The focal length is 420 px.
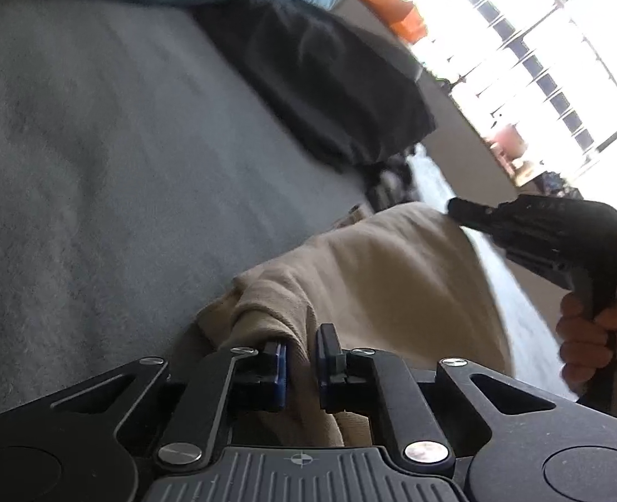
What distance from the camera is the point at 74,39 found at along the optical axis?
22.4 cm

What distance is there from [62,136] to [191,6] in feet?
0.967

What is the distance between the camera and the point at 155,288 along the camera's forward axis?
18.3 cm

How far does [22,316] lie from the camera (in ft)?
0.413

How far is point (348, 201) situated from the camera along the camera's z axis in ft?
1.355

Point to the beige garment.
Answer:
(380, 281)

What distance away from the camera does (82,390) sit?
0.075 meters

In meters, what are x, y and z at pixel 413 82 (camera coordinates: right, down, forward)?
(0.138, -0.219, 0.503)

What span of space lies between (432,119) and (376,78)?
9.3 centimetres

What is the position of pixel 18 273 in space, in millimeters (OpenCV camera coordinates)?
(-111, 10, 133)

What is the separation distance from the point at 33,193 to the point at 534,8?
2423mm

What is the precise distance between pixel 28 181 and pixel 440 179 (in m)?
0.849

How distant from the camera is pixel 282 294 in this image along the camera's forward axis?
16.0 cm

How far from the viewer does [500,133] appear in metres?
1.770

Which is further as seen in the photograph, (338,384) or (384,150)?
(384,150)

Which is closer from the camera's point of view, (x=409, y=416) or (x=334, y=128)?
(x=409, y=416)

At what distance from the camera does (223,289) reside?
216mm

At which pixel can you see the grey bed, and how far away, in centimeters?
(40, 136), 17.2 centimeters

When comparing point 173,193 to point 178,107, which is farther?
point 178,107
